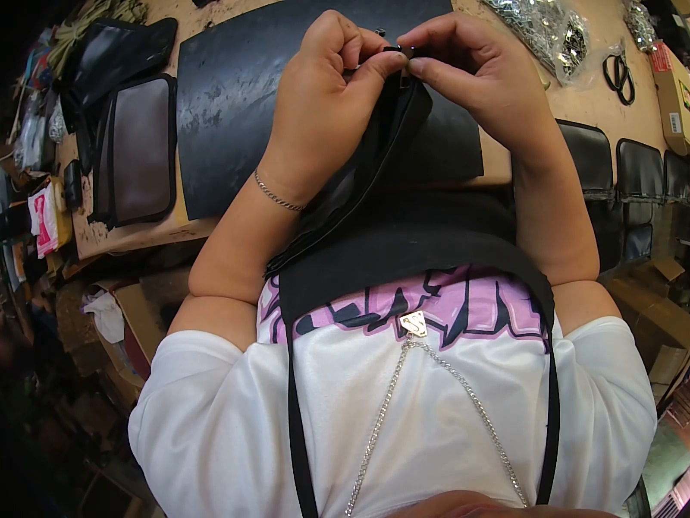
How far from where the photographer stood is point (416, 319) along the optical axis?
18.4 cm

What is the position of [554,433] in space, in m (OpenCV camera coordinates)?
(0.132, 0.118, 0.103)

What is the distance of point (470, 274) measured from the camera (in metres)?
0.18

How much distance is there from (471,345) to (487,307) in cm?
3.0

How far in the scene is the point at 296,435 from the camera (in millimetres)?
133

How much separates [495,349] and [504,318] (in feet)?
0.07

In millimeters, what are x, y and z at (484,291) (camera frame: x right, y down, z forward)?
(99, 24, 170)

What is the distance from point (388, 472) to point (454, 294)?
0.13 m

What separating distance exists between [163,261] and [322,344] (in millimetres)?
1335

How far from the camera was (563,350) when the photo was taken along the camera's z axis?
148 mm

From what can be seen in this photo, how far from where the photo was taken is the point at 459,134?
273mm

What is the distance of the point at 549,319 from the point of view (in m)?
0.16

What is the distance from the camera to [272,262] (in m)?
0.22

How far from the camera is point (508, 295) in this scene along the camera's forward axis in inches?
6.51

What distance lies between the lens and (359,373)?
152 millimetres

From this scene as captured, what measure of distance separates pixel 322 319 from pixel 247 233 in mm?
94

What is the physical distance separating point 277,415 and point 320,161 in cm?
16.4

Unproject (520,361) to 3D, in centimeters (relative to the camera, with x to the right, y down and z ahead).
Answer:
(12.3, 7.5, 14.9)
